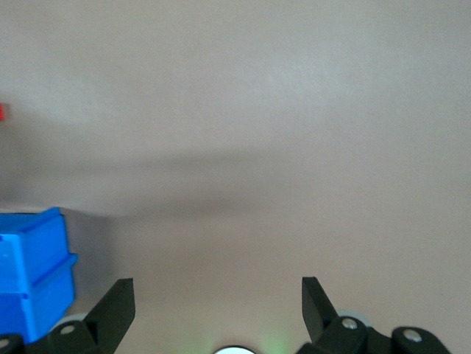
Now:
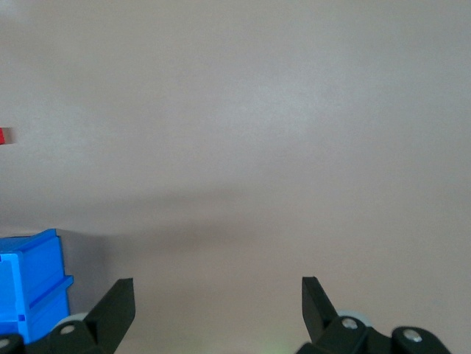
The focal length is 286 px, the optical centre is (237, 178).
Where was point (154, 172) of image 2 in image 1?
[159, 154]
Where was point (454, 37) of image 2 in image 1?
out of view
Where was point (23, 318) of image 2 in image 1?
[26, 297]
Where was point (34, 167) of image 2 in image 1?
[36, 144]
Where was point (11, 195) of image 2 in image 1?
[14, 170]
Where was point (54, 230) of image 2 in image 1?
[58, 209]
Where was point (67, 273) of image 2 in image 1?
[71, 251]
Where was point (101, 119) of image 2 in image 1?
[104, 95]
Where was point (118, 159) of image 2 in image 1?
[122, 139]
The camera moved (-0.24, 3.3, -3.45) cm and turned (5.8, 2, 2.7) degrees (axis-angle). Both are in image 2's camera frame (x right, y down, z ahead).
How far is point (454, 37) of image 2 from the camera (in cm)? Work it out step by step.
In image 1: out of view, so can't triangulate
Depth by eye ≈ 58.4 cm
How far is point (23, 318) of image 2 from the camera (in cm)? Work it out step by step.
In image 1: (26, 297)
Lens distortion: small
Corrected for the turn = (26, 297) rotated by (-5.8, -2, -2.7) degrees = (6, 348)
Disparity in y = 348 − 318 = 30 px
Pixels from centre = 348 − 178 = 170 px
Depth = (focal length × move down − pixels from centre × move ahead) ÷ disparity = (286 × 3.3 − 170 × (-3.45)) ÷ 30 = (943.8 − (-586.5)) ÷ 30 = 1530.3 ÷ 30 = 51.0 cm
